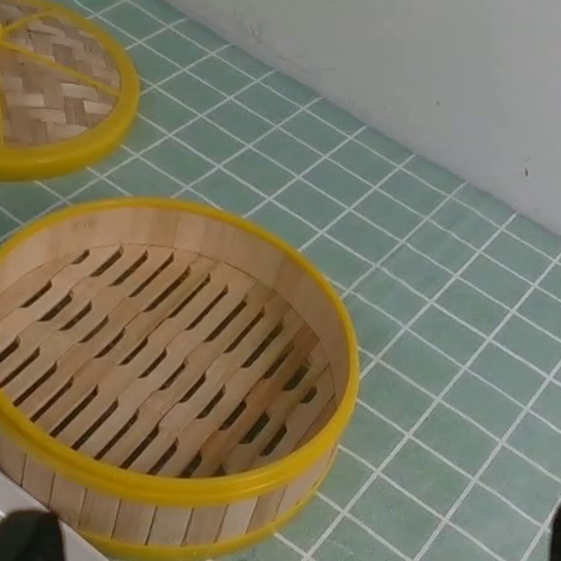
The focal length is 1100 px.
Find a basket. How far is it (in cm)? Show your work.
Pixel: (160, 343)
Opposite edges: (1, 247), (315, 490)
Size in pixels = sqrt((315 - 1)^2 + (490 - 247)^2) = 397 px
Real size: about 22.8 cm
Depth = focal length * real size / size in pixels = 1100 * 22.8 / 397 = 63.2 cm
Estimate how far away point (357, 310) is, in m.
0.769
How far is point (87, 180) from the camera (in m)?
0.803
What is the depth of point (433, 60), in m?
0.880
